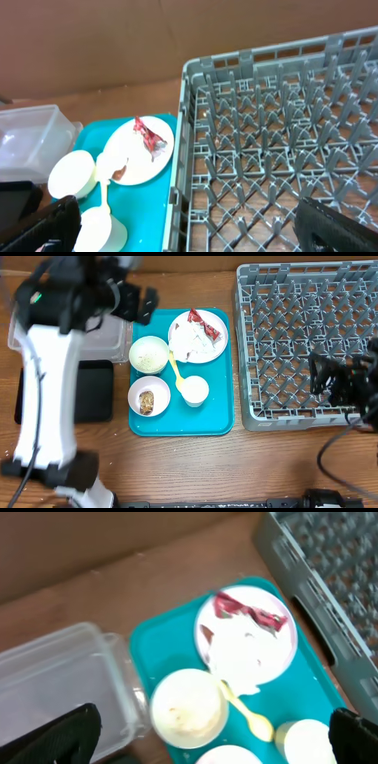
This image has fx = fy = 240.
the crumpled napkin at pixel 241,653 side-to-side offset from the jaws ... 4.8 centimetres to the right
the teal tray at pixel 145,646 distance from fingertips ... 37.7 centimetres
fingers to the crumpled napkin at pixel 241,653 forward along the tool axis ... 31.6 centimetres
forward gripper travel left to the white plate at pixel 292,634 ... 33.5 centimetres
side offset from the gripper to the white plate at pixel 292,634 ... 14.7 centimetres to the right
